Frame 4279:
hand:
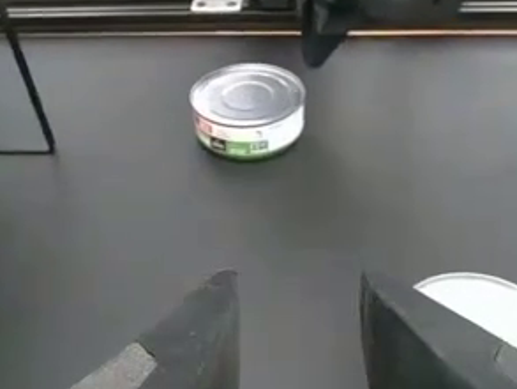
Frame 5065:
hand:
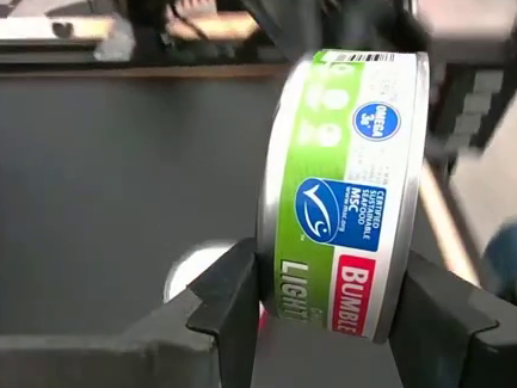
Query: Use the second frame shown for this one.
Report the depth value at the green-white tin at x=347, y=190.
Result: 81 millimeters
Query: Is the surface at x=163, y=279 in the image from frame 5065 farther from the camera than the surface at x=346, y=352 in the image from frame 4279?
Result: yep
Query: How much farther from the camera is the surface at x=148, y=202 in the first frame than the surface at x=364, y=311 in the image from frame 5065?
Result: 318 millimeters
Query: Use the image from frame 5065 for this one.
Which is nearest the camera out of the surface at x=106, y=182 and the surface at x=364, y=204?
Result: the surface at x=364, y=204
